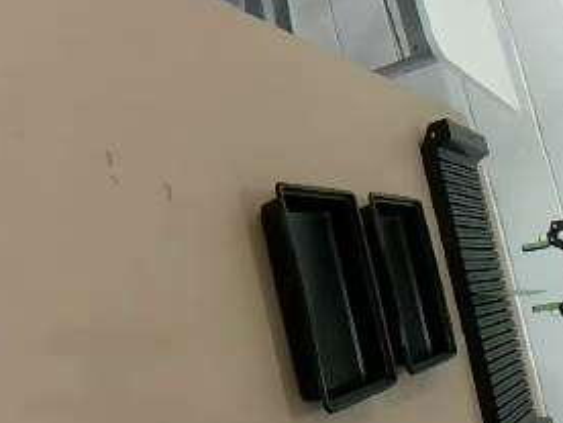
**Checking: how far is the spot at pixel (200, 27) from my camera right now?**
60.8 centimeters

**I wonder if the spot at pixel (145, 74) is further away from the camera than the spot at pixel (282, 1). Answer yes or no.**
no

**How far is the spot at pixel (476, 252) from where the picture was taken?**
98.9 centimeters

